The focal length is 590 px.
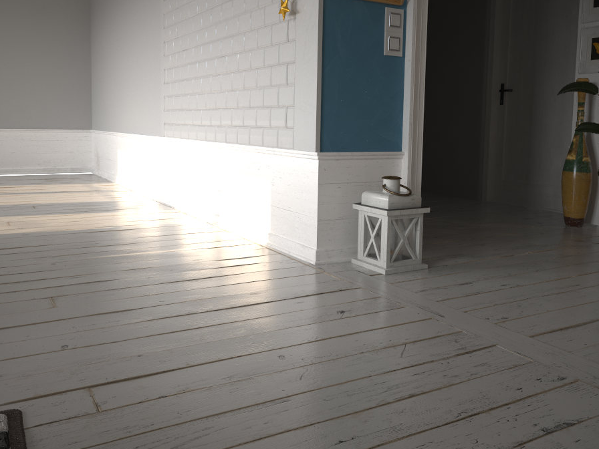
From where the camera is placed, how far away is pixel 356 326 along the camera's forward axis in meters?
2.21

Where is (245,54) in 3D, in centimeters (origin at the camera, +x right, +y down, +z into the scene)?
(-34, -108, 370)

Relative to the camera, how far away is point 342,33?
9.94 ft

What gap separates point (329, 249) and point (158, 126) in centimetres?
293

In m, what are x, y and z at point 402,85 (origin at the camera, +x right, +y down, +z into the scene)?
(0.58, -0.78, 3.28)

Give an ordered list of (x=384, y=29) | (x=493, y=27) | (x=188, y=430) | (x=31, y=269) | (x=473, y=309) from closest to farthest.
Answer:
(x=188, y=430) < (x=473, y=309) < (x=31, y=269) < (x=384, y=29) < (x=493, y=27)

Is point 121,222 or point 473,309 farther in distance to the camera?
point 121,222

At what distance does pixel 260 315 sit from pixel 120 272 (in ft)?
3.09

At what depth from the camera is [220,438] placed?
1442 mm

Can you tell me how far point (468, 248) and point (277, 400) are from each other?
231 centimetres

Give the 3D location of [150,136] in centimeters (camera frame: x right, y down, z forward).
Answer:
(-143, -85, 565)

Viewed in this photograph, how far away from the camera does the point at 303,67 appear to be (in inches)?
122

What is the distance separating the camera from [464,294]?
2652 millimetres

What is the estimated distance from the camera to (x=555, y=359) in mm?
1941

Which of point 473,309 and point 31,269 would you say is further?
point 31,269

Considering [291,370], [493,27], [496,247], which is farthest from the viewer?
[493,27]

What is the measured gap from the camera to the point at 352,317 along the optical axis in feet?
7.60

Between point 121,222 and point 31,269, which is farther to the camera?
point 121,222

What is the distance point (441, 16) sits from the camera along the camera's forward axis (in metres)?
6.16

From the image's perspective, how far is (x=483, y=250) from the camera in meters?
3.57

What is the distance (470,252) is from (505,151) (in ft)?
8.55

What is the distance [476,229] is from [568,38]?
2108 mm

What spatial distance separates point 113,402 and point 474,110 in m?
5.09
